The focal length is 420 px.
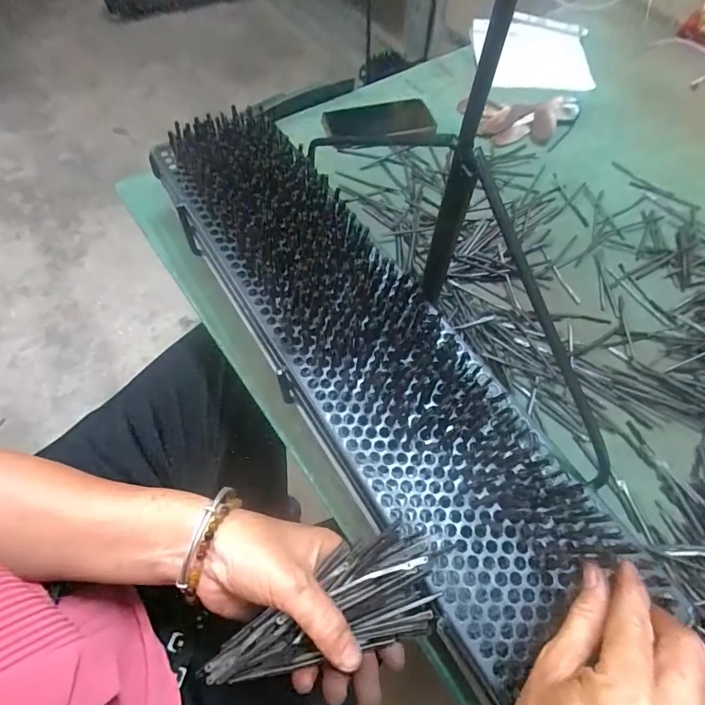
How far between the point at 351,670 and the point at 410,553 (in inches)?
2.79

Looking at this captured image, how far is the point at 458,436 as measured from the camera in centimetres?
32.2

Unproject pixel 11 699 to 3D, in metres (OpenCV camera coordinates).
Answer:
(-0.151, 0.154, 0.189)

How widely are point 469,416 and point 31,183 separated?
1.839 m

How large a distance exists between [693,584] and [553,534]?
0.573 ft

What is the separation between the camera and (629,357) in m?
0.465

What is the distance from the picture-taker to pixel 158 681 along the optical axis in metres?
0.303

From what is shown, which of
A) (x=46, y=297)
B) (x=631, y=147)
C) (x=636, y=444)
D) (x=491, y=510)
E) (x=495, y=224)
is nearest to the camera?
(x=491, y=510)

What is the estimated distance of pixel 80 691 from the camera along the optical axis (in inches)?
8.52

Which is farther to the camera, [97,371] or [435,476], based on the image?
[97,371]

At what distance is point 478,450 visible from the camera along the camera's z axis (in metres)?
0.320

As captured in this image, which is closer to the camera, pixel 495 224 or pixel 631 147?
pixel 495 224

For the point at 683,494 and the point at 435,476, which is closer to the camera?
the point at 435,476

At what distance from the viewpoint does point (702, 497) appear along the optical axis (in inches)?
15.16

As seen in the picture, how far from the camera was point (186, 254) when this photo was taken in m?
0.516

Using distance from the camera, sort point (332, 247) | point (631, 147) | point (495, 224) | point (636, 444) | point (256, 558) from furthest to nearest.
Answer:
point (631, 147) > point (495, 224) > point (636, 444) > point (332, 247) > point (256, 558)

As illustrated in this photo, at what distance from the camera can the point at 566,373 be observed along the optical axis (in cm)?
44.9

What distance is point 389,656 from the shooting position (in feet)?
0.833

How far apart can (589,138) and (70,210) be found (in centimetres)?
152.5

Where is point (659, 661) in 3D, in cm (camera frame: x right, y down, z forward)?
(14.7, 14.8, 19.9)

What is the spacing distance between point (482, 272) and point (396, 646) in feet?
1.316

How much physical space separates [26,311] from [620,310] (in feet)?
4.676

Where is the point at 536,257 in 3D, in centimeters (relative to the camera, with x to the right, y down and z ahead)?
(23.2, -11.9, 52.5)
